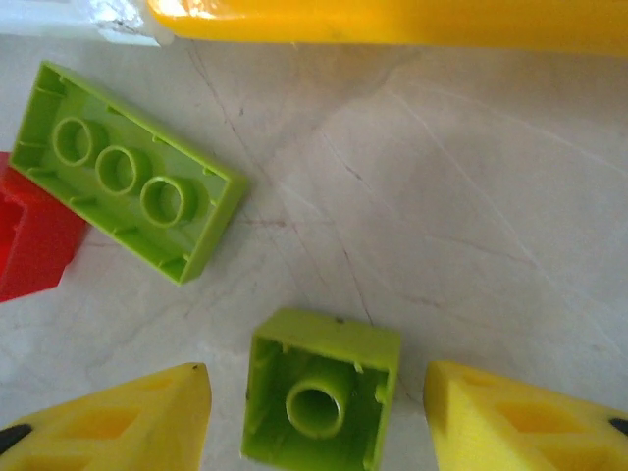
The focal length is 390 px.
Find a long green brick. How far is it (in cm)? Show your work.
Location: (124, 167)
Endpoints: (25, 114), (221, 235)
Apparent size = √((221 − 25)² + (235 − 114)²) = 230 px
Real size ≈ 6.4 cm
Distance = focal length × real size ÷ apparent size = 390 × 6.4 ÷ 230 = 10.9 cm
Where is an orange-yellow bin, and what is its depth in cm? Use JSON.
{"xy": [392, 20], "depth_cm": 6.0}
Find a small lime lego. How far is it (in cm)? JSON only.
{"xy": [323, 402], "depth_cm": 9.1}
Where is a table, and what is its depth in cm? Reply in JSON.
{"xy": [460, 206], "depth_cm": 9.1}
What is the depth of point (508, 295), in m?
0.091
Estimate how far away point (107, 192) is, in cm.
10.7
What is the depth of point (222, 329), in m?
0.113
